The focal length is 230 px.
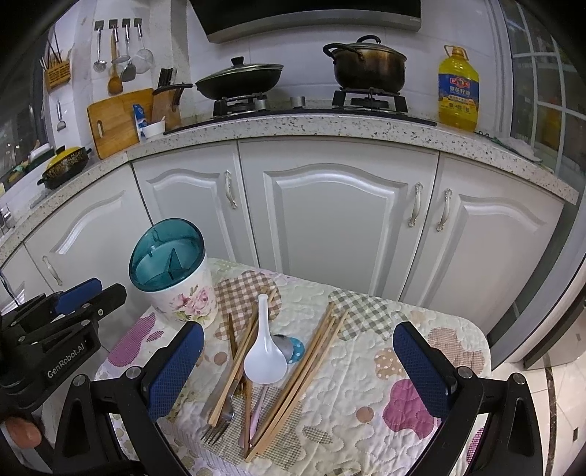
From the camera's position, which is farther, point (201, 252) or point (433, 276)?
point (433, 276)

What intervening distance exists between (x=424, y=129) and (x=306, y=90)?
70.4 cm

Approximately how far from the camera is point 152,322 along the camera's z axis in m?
0.331

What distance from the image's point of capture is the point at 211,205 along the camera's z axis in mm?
604

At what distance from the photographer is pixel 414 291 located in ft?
1.936

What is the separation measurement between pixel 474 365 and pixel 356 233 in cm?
39.2

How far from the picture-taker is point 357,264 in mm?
592

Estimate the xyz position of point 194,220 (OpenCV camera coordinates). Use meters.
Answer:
(-0.323, -0.127, 0.664)

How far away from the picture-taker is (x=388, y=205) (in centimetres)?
46.1

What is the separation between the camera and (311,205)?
0.521 metres

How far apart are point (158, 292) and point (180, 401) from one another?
149mm

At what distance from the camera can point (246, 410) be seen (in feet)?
0.731

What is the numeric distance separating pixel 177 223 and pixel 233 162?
260 millimetres

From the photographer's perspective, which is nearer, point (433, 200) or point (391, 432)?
point (391, 432)

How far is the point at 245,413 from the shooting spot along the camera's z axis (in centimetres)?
22.1

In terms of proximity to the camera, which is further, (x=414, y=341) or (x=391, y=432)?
(x=391, y=432)

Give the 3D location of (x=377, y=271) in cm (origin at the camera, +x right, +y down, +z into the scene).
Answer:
(22.2, 3.0, 58.7)
